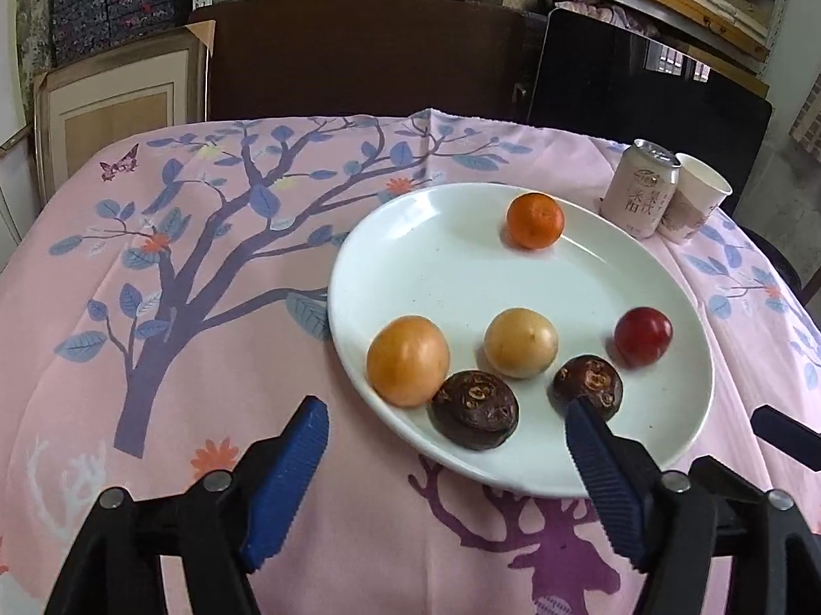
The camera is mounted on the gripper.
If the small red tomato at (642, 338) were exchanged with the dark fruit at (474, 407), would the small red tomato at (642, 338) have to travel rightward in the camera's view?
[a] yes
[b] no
[b] no
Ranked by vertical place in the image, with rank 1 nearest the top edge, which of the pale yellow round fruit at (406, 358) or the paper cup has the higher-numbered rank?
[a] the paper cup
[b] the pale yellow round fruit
[b] the pale yellow round fruit
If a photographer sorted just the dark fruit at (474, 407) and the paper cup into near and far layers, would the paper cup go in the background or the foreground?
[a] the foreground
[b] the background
[b] the background
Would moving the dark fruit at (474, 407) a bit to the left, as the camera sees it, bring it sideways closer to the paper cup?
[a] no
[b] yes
[a] no
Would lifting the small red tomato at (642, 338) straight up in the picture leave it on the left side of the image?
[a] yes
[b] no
[b] no
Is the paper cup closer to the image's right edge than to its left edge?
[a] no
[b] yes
[b] yes
